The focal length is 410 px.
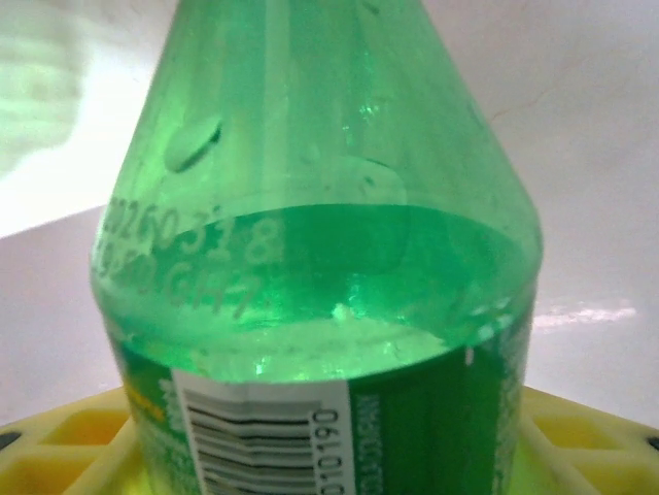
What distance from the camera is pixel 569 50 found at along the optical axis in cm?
14.9

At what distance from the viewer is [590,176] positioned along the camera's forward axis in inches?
6.23

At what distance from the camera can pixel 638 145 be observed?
0.490ft

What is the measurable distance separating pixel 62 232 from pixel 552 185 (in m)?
0.313

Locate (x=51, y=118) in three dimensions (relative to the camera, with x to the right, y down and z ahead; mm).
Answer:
(-105, -49, 153)

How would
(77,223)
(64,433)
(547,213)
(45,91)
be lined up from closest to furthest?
(64,433)
(45,91)
(547,213)
(77,223)

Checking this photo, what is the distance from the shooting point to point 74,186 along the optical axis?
0.193m

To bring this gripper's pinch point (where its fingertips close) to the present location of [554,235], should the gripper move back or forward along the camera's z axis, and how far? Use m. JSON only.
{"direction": "forward", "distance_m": 0.075}

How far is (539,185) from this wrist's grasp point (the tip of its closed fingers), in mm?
127

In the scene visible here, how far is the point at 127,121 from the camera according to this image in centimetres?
18.9

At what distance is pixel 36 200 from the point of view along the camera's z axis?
17.9 cm

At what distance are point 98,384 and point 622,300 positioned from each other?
0.367 meters

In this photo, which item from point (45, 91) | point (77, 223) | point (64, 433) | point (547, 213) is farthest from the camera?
point (77, 223)

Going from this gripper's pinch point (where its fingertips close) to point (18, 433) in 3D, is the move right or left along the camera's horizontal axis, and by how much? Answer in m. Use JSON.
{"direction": "left", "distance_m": 0.051}

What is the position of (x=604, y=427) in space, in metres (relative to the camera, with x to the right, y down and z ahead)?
(0.047, 0.030, 0.067)

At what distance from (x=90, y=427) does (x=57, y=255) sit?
283mm

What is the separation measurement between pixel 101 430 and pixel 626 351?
0.196m

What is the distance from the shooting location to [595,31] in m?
0.144

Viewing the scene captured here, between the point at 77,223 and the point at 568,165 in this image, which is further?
the point at 77,223

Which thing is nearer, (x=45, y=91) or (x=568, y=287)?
(x=45, y=91)

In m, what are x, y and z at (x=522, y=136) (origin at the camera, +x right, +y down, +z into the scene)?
(0.079, -0.045, 0.163)

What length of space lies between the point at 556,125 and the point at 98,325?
1.065ft

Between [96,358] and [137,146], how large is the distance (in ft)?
0.673

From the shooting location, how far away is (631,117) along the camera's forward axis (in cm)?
14.8

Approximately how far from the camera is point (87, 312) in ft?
1.018

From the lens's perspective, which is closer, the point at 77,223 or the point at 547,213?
the point at 547,213

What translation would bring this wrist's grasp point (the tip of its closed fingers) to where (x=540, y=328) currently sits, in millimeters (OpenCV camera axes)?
(95, 3, 89)
